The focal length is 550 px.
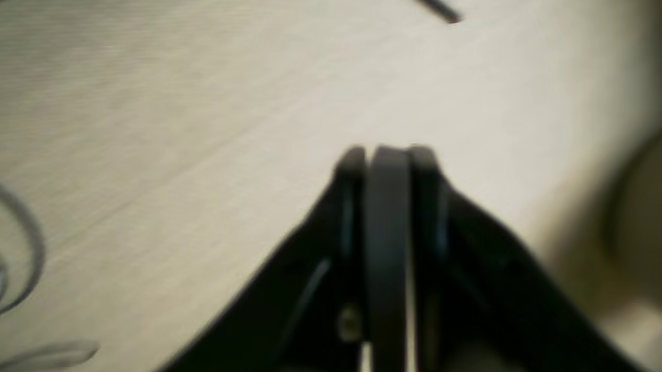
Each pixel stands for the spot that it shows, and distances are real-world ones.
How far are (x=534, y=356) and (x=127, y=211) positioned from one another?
34.6cm

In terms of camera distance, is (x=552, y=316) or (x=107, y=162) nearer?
(x=552, y=316)

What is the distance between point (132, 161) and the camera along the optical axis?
1.195 ft

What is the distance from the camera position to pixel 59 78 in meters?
0.336

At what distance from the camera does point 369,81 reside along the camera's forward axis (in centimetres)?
40.5

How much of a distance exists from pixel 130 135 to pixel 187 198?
53mm

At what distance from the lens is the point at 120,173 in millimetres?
364

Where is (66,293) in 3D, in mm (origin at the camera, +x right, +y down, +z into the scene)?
(-167, 70, 375)

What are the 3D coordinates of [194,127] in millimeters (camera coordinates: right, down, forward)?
(-85, -36, 371)

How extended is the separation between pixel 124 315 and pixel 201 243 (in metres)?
0.071

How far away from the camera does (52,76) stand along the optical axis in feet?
1.096

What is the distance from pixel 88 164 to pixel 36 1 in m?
0.093

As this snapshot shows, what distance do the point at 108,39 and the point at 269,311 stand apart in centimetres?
30.6

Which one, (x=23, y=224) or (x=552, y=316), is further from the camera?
(x=23, y=224)

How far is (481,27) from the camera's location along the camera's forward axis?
0.424 meters

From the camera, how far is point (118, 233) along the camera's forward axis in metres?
0.375

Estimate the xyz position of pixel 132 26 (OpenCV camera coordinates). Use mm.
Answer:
(-112, -91, 341)

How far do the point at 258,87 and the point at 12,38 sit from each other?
0.440 feet

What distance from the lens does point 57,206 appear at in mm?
356

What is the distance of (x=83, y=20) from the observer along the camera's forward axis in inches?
13.06
